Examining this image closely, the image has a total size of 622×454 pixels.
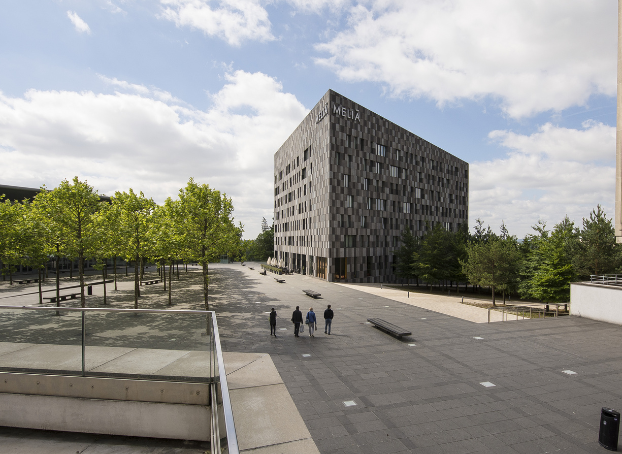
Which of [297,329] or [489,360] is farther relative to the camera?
[297,329]

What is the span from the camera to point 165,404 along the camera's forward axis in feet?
25.9

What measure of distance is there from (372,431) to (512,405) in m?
3.93

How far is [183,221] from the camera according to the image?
21.0 m

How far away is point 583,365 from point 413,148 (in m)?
52.3

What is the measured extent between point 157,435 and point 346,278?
40.1 m

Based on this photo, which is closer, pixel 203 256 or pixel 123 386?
pixel 123 386

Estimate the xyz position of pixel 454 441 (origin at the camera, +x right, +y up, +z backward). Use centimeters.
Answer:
(290, -435, -678)

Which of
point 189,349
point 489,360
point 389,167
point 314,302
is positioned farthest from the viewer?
point 389,167

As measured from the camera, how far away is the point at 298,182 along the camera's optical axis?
59.2 meters

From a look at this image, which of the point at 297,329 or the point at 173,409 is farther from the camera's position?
the point at 297,329

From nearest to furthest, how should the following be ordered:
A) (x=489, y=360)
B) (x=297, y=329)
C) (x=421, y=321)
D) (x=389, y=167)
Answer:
(x=489, y=360) → (x=297, y=329) → (x=421, y=321) → (x=389, y=167)

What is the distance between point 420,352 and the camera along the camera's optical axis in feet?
41.6

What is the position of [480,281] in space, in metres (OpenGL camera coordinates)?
(15.57, -5.00, -31.29)

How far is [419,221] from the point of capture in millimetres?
59893

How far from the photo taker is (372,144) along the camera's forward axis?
51.9 meters

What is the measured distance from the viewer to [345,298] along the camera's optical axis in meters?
27.4

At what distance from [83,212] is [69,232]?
1468mm

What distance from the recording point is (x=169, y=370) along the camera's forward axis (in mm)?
7960

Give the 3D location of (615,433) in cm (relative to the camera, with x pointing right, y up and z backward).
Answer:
(584, -398, -655)

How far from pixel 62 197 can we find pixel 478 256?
32.3m

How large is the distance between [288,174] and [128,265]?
38.6 metres

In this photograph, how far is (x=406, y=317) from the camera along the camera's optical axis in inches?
760
